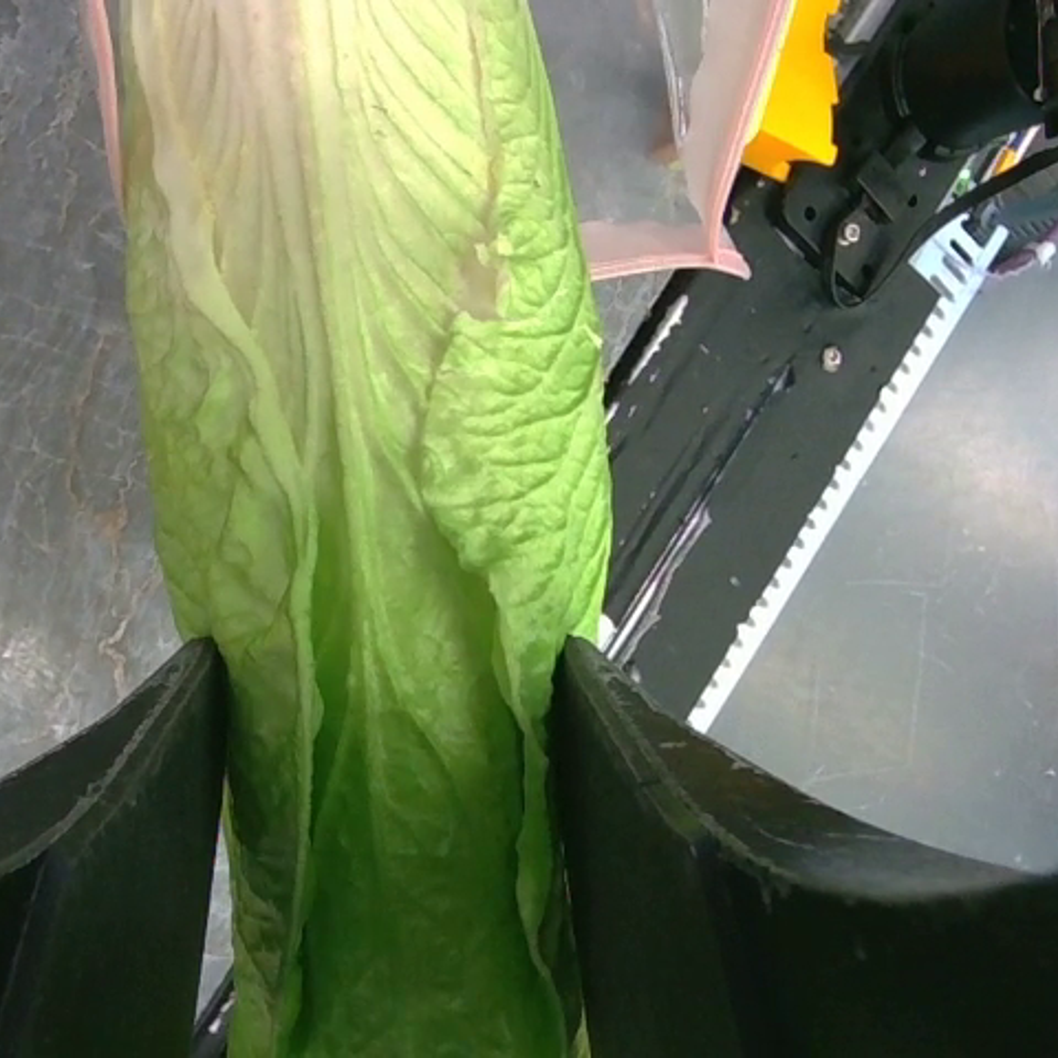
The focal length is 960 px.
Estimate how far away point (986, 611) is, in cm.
47.7
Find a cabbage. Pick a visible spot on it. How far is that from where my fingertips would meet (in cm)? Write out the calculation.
Where the fingertips would meet: at (390, 651), depth ≈ 14.9 cm
Cabbage: at (364, 309), depth ≈ 13.1 cm
Forward = object depth − fingertip depth = 13.1 − 14.9 = -1.8 cm
Right of the fingertips ≈ -0.3 cm
Down from the fingertips ≈ -4.9 cm
Total distance = √(forward² + right² + down²) = √((-1.8)² + (-0.3)² + (-4.9)²) = 5.2 cm
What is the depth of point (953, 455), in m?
0.46
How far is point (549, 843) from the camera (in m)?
0.13
